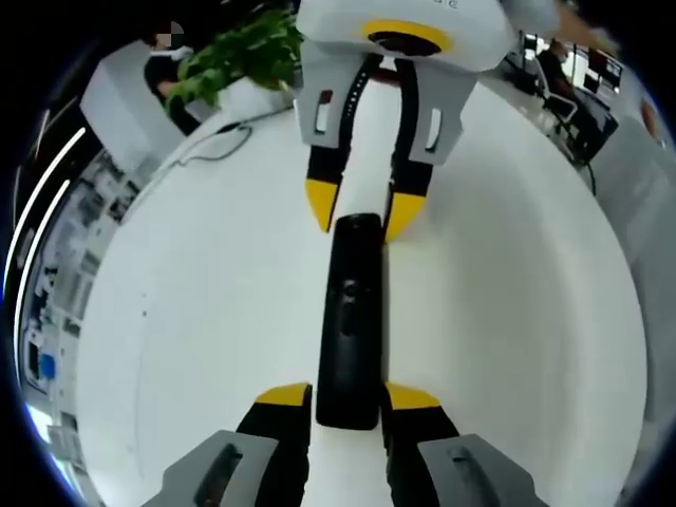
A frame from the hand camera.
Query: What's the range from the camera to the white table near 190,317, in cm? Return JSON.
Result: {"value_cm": 17.8}
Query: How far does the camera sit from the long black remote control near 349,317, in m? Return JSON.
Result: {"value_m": 0.124}
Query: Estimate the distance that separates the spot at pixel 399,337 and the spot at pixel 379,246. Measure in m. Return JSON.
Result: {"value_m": 0.063}
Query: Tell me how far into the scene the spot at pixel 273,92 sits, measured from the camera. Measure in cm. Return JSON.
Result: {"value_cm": 36.6}
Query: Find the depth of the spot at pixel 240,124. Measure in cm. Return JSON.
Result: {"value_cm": 42.9}
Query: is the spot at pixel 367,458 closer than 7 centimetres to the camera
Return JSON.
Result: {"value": false}
